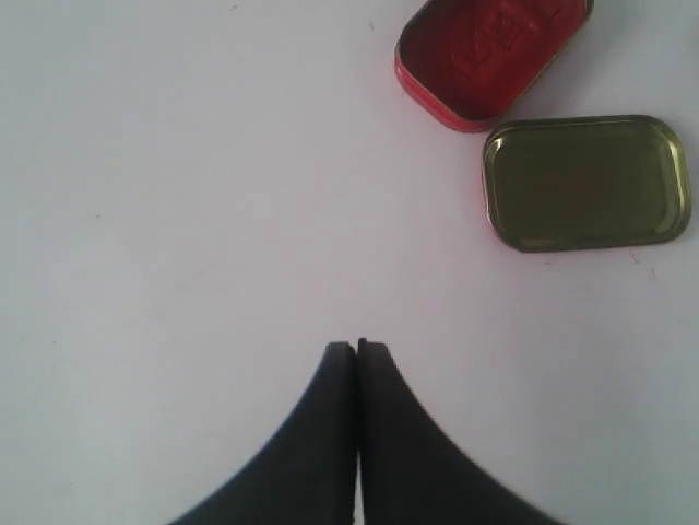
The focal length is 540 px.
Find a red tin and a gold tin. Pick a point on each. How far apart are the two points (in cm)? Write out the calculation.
Red tin: pixel (470, 55), depth ~ 34.1 cm
Gold tin: pixel (601, 181), depth ~ 34.2 cm
Offset in the image plane ~ 11.5 cm
Depth offset = 34.2 - 34.1 = 0.1 cm
Distance = sqrt(offset in the image plane**2 + depth offset**2) = sqrt(11.5**2 + 0.1**2) = 11.5 cm
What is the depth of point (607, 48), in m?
0.36
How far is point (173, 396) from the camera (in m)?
0.30
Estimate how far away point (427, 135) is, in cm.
34.8
